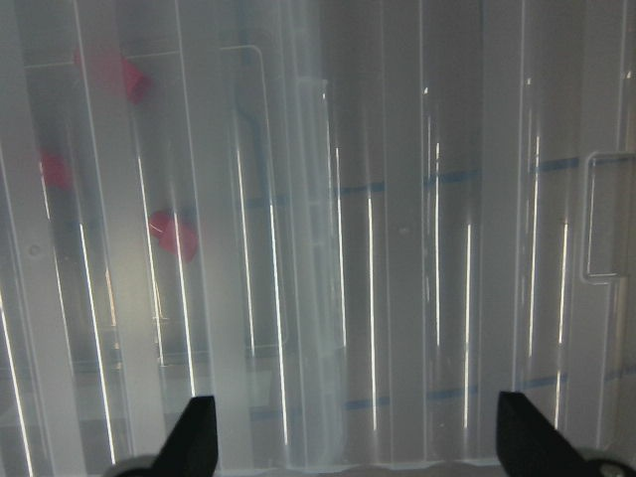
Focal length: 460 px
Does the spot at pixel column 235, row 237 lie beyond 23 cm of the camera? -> yes
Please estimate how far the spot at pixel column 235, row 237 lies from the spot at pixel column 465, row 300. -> I get 16.1 cm.
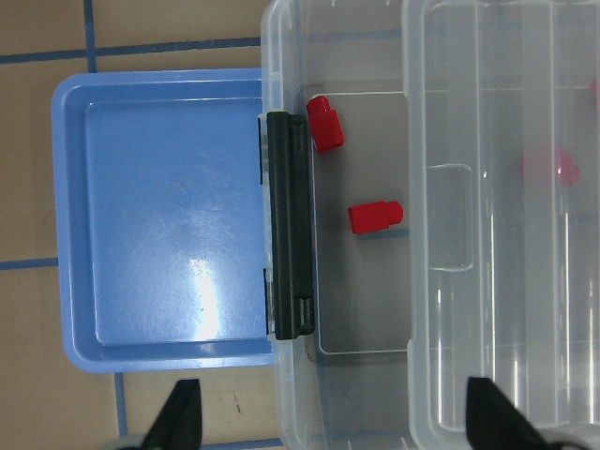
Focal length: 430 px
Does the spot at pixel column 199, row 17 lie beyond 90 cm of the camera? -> no
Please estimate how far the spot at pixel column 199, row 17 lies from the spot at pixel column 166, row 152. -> I get 16.4 cm.
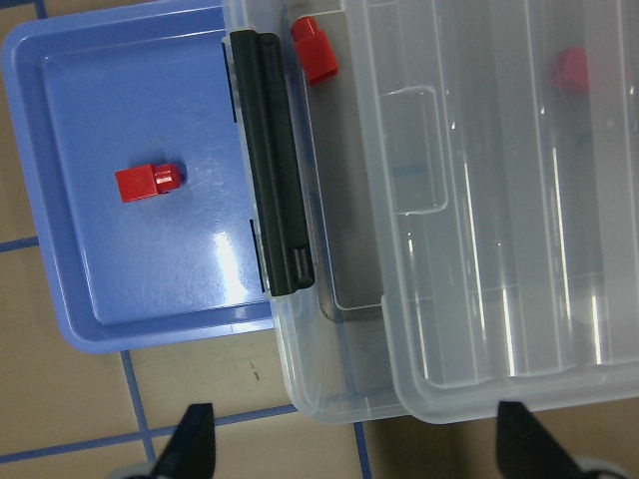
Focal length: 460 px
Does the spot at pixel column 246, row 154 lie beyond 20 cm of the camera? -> yes
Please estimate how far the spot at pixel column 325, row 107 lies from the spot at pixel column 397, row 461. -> I get 40.1 cm.
